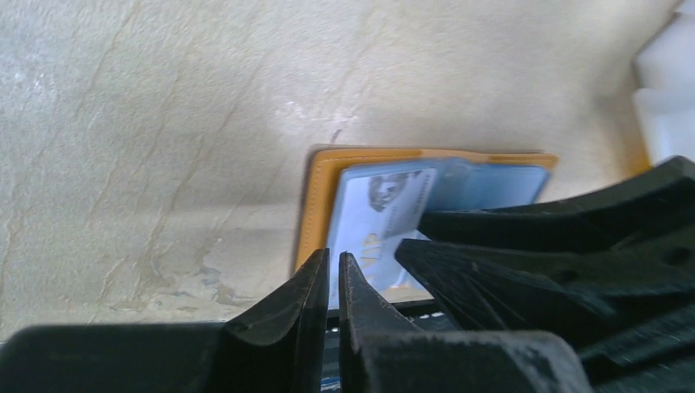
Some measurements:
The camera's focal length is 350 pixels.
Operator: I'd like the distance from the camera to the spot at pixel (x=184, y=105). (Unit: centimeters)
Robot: Its depth is about 12.3 cm.
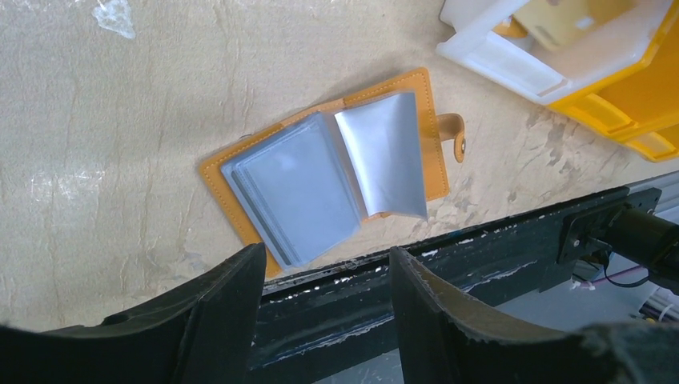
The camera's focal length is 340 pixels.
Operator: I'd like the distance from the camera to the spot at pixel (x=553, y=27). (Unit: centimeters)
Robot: Its depth is about 25.4 cm.
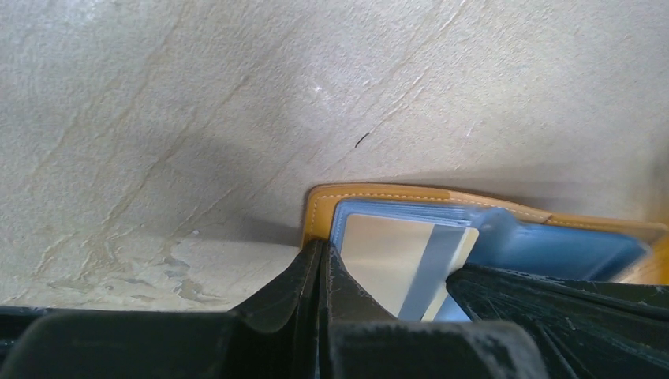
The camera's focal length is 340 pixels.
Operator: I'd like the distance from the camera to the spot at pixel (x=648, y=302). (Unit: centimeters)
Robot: Its depth is about 12.1 cm.
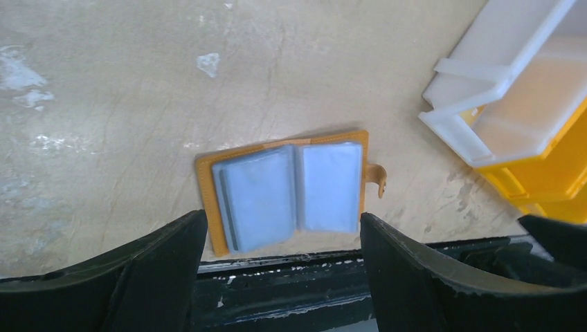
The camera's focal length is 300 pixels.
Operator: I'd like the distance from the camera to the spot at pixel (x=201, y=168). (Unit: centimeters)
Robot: Its depth is about 23.9 cm.
